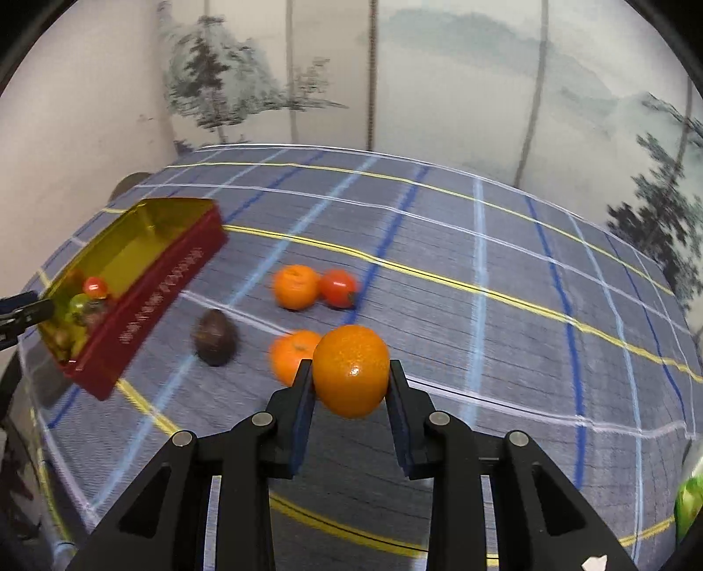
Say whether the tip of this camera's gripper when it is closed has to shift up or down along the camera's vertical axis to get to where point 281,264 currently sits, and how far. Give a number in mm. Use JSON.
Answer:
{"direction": "up", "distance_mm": 70}

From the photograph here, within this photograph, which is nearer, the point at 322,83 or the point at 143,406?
the point at 143,406

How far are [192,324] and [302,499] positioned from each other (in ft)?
0.542

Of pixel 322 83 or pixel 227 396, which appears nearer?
pixel 227 396

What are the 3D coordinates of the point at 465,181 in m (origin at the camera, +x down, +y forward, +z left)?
(-0.210, 0.421, -0.209)

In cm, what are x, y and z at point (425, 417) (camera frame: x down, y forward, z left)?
(3.8, 7.7, -2.4)

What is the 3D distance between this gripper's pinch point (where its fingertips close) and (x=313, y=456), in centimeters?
6.3

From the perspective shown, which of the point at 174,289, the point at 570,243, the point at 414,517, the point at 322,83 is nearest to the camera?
the point at 414,517

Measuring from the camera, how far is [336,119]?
835mm

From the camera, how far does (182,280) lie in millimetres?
227

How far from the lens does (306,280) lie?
205 mm

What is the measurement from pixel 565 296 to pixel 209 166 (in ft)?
2.224

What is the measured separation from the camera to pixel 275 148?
0.541 meters

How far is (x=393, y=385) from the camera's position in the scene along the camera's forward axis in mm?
96

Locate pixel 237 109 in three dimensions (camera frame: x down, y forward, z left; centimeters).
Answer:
(-96.3, 103.9, 56.4)

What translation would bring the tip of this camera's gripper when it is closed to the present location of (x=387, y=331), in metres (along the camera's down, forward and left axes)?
(-0.011, 0.075, -0.028)

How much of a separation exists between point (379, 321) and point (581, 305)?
0.238 meters

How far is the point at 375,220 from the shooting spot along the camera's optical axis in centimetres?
31.1

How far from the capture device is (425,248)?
0.275 m

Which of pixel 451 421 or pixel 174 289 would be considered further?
pixel 174 289

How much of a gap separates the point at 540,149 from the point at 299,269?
80.0 centimetres

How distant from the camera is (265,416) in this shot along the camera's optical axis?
3.01 inches

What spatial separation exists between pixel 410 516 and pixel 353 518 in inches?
1.28

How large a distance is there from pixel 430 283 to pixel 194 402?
0.719 feet

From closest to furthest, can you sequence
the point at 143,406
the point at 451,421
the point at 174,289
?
the point at 451,421
the point at 143,406
the point at 174,289

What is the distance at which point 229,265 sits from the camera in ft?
0.841

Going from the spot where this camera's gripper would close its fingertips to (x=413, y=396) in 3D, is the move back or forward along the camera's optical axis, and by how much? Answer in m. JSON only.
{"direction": "back", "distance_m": 0.042}
